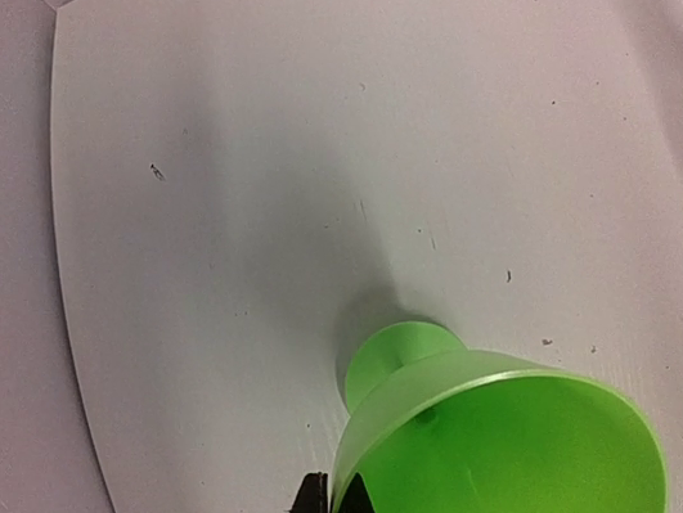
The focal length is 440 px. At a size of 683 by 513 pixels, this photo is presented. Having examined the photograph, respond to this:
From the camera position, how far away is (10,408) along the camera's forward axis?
7.59 inches

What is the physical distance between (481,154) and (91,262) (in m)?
0.266

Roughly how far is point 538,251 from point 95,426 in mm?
313

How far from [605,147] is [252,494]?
1.060ft

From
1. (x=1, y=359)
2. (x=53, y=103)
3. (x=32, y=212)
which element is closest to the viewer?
(x=1, y=359)

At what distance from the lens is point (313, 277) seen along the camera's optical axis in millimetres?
256

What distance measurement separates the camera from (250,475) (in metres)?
0.245

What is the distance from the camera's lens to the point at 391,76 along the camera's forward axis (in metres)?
0.266

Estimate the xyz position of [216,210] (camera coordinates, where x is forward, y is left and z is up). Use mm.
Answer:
(264, 77, 29)

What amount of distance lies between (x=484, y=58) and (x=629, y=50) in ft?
0.413

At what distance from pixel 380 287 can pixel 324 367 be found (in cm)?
5.7

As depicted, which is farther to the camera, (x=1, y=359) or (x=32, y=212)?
(x=32, y=212)

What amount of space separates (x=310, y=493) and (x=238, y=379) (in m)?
0.182

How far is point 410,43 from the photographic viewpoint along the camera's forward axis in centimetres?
26.8

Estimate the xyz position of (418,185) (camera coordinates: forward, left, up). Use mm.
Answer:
(258, -46, 42)

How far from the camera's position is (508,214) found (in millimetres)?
252

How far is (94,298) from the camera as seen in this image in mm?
263

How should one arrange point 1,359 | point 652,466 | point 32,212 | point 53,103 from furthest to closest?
point 53,103 → point 32,212 → point 1,359 → point 652,466

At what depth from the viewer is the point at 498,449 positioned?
0.133m

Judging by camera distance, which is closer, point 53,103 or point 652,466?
point 652,466

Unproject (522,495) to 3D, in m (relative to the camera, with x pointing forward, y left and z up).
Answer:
(0.118, -0.059, -0.076)

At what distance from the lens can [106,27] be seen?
0.940 ft
